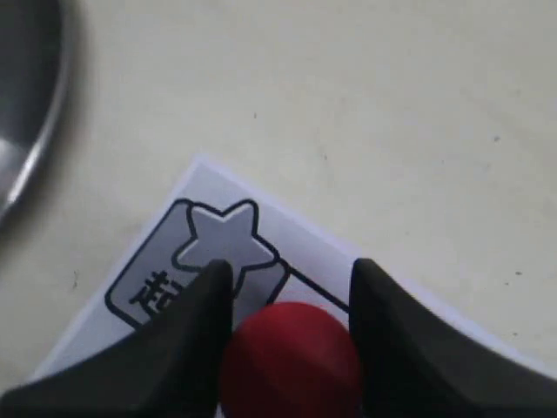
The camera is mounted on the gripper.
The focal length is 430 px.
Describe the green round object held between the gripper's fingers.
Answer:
The round object between the fingers is red, not green.
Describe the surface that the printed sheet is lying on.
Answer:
It is lying on a pale, cream-coloured surface with small dark specks.
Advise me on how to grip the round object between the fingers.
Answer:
Close the fingers evenly on opposite sides of it and use gentle pressure so it doesn't slip or get crushed.
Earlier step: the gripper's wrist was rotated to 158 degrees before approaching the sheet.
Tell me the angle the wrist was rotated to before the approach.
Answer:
The wrist was rotated to 158 degrees.
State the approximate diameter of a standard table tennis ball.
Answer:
About 40 mm
How far does the star square at [222, 239] lie from the point of view of this shot, in cm?
Answer:
Roughly 16.7 cm.
